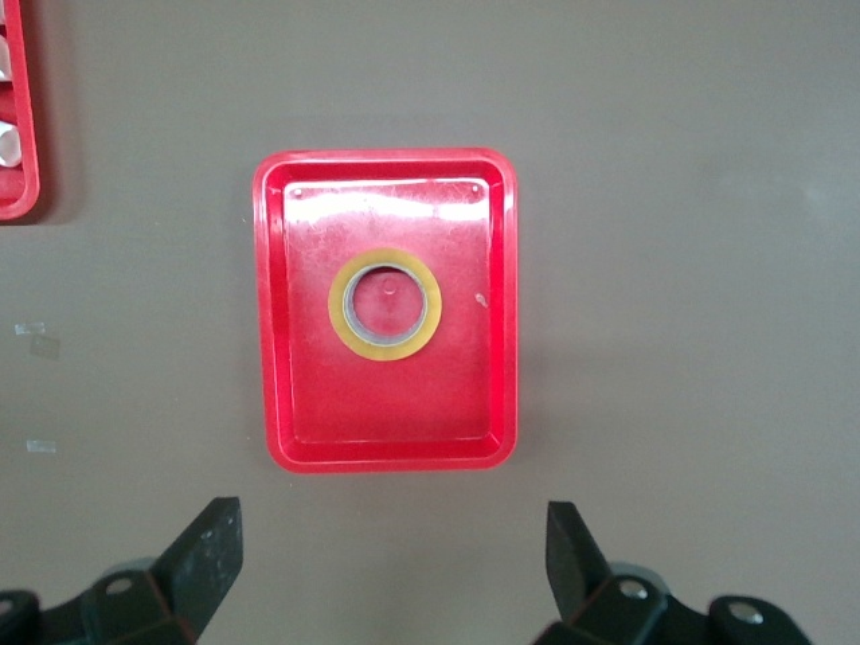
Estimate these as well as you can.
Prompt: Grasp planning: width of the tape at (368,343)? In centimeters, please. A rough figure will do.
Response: Somewhere near 11 cm.

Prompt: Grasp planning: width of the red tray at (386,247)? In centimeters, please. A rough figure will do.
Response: Somewhere near 26 cm.

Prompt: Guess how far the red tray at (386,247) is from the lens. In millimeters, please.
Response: Estimated at 554 mm.

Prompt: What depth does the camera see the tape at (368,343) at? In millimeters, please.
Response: About 516 mm from the camera.

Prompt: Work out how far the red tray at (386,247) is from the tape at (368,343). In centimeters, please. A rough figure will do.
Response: roughly 11 cm

